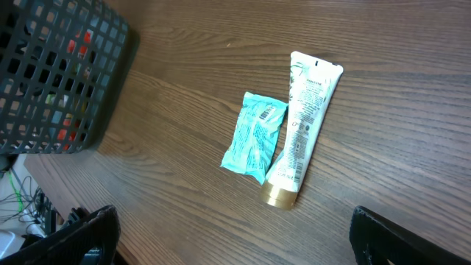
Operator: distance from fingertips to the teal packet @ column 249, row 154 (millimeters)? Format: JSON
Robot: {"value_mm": 257}
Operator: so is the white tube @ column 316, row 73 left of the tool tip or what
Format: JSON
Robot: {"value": false}
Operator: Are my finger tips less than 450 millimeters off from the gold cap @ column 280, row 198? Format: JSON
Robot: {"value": true}
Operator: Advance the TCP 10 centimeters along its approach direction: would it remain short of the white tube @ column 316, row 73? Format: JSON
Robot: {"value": true}
